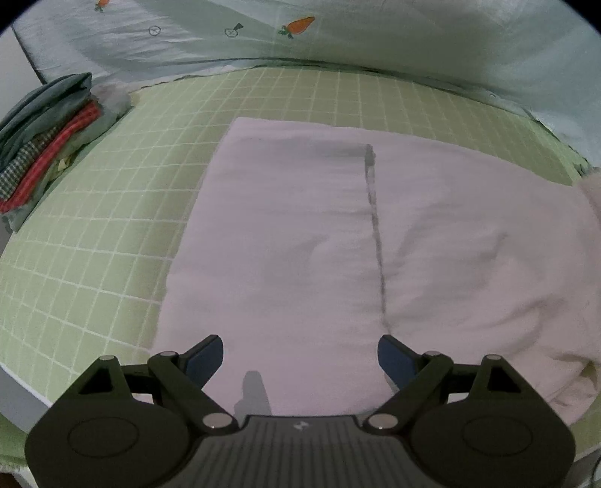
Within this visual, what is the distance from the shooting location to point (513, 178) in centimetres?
31.1

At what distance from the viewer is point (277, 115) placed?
0.358m

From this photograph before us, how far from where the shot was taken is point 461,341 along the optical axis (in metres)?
0.206

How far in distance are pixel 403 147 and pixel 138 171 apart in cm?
34.9

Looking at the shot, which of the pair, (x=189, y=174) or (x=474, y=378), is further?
(x=189, y=174)

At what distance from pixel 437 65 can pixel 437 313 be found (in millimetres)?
477

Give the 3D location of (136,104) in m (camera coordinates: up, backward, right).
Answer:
(0.337, -0.411, -0.336)

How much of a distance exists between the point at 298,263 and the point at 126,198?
0.779 ft

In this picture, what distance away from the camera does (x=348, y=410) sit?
0.608ft

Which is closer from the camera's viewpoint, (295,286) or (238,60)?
(295,286)

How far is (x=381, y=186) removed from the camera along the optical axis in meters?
0.283

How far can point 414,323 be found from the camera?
0.711 feet

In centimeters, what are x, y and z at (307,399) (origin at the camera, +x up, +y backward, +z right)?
(-9.3, -19.0, 0.2)

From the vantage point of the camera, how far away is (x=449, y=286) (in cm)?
23.1

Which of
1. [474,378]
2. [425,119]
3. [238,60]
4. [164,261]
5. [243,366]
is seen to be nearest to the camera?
[474,378]

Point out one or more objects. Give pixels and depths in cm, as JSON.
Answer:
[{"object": "carrot-print sheet", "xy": [338, 33], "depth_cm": 35.8}, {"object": "green checked mat", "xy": [112, 225], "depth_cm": 27.0}]

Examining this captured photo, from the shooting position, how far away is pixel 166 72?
17.24 inches

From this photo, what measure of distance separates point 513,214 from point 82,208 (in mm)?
570
